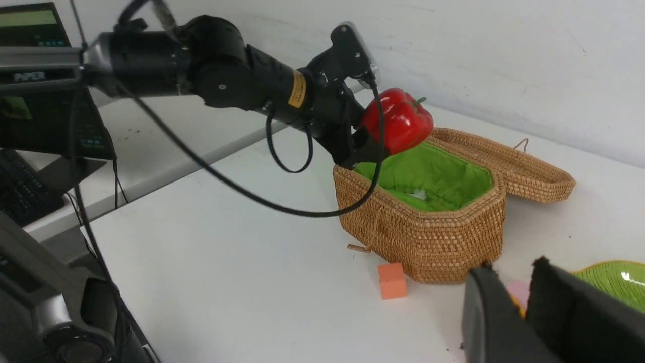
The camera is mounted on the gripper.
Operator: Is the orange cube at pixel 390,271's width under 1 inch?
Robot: Nope
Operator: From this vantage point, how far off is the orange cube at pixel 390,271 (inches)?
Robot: 25.4 inches
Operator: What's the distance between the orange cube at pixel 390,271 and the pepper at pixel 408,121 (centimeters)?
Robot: 21.9 centimeters
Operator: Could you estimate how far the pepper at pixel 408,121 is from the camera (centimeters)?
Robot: 55.2 centimeters
